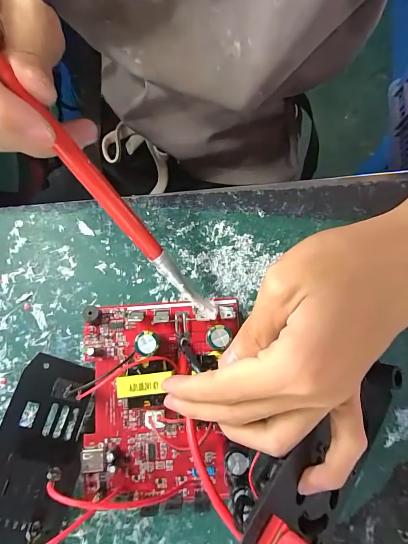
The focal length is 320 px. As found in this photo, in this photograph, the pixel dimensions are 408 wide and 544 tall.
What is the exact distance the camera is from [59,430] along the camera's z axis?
209 millimetres

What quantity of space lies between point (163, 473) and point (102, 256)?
0.156 m

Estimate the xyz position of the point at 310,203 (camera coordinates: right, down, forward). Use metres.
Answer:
(0.084, -0.054, 0.250)

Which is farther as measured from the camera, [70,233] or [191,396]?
[70,233]

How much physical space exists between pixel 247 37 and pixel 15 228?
233 mm

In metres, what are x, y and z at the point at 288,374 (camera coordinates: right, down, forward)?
(0.034, 0.041, 0.127)

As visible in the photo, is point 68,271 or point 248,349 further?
point 68,271

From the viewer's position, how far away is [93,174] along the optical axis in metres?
0.157

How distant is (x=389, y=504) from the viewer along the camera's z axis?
0.204 metres

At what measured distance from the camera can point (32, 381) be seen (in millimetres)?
209

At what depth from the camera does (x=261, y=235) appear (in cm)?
24.4

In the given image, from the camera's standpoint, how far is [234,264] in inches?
9.40

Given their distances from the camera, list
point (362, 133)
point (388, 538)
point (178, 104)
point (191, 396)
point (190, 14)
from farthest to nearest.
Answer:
1. point (362, 133)
2. point (178, 104)
3. point (190, 14)
4. point (388, 538)
5. point (191, 396)

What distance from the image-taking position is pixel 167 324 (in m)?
0.226

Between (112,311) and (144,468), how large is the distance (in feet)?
0.345

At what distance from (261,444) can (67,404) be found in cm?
13.2

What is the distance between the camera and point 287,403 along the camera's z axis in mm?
142

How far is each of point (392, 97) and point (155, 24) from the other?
69.4 centimetres

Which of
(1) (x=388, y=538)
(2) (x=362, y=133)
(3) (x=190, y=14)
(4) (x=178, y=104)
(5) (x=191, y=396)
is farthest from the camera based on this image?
(2) (x=362, y=133)

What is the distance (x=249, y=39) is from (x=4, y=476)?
33.6 cm

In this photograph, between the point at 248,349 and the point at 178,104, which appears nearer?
the point at 248,349

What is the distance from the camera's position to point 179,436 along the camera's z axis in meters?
0.210

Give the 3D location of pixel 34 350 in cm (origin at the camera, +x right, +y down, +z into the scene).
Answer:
(-12.2, 5.6, 22.7)
